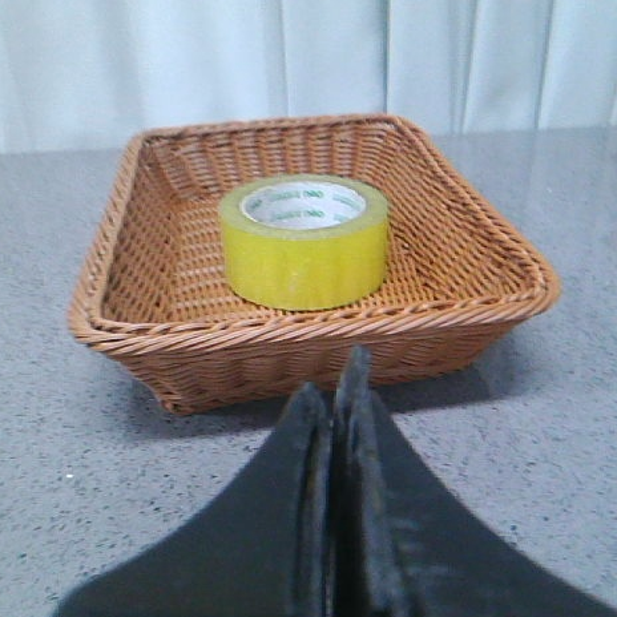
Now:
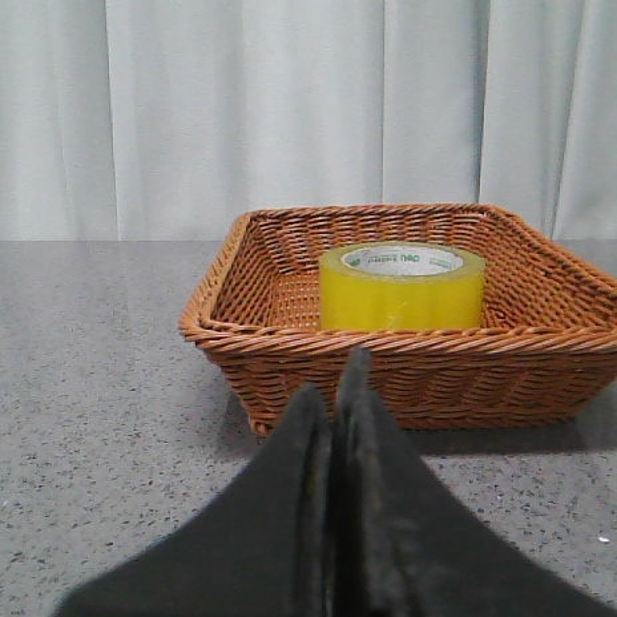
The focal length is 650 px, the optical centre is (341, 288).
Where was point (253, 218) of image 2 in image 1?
[146, 141]
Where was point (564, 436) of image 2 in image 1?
[460, 386]
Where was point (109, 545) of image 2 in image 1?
[23, 557]
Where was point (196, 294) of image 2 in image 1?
[83, 269]
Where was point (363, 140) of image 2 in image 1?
[262, 33]
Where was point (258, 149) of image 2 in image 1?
[146, 46]
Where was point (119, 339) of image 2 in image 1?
[12, 294]
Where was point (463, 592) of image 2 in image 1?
on the gripper
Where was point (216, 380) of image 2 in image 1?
hidden
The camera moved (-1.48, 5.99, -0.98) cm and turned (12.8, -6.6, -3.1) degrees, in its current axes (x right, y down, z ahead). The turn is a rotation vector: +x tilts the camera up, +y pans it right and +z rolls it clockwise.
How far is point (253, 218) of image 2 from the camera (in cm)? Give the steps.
Same point in image 1: (146, 141)
Lens distortion: small
Without the rotation = (146, 141) rotated by (-12.8, 6.6, 3.1) degrees = (233, 283)
Parallax in y = 283 - 218 = 65 px
Pixels from centre = 283 - 288 = -5 px
Depth = (focal length × move down - pixels from centre × move ahead) / parallax = (650 × 5.99 - (-5) × (-0.98)) / 65 = (3893.5 - 4.9) / 65 = 3888.6 / 65 = 59.8 cm
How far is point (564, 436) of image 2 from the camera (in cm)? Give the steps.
Same point in image 1: (460, 386)
Lens distortion: small
Without the rotation = (460, 386) rotated by (-12.8, 6.6, 3.1) degrees = (540, 557)
Parallax in y = 557 - 436 = 121 px
Pixels from centre = 557 - 288 = 269 px
Depth = (focal length × move down - pixels from centre × move ahead) / parallax = (650 × 5.99 - 269 × (-0.98)) / 121 = (3893.5 - (-263.62)) / 121 = 4157.12 / 121 = 34.4 cm
